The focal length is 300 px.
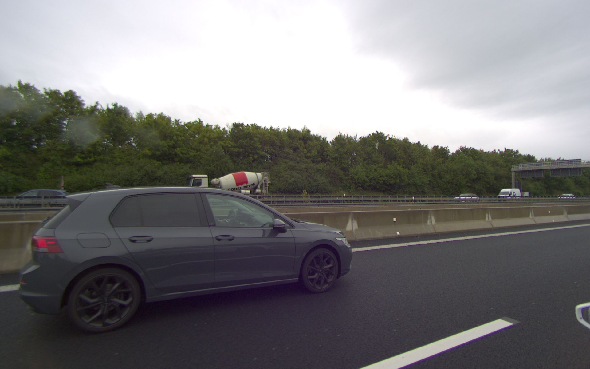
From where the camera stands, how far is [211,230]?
365cm

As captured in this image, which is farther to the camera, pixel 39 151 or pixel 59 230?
pixel 39 151

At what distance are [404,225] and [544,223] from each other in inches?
334

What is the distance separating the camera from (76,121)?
1501 inches

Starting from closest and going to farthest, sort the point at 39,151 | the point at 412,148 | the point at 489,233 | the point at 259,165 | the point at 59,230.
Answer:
the point at 59,230 → the point at 489,233 → the point at 39,151 → the point at 259,165 → the point at 412,148

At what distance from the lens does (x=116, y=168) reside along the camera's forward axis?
122ft

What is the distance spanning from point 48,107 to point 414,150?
65.3 m

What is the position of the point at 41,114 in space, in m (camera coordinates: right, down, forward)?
(-31.29, -8.52, 36.97)

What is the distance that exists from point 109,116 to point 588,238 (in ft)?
154

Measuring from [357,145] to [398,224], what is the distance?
51.7 meters

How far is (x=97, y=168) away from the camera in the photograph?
121 ft

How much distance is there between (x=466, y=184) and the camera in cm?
7584

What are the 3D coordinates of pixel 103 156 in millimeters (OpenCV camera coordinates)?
(-25051, -3750, 39099)

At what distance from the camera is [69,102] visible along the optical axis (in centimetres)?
4107

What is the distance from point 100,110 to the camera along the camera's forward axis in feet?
157

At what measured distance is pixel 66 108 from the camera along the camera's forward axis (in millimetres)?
40732

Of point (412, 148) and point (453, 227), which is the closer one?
point (453, 227)

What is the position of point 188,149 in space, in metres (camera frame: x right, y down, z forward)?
(-16.03, -5.26, 44.52)

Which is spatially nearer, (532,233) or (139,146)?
(532,233)

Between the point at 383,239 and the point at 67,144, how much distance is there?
4179cm

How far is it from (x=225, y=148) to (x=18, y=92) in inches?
1067

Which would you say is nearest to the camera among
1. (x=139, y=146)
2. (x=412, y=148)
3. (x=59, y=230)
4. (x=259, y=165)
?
(x=59, y=230)

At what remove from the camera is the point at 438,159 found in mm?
72032
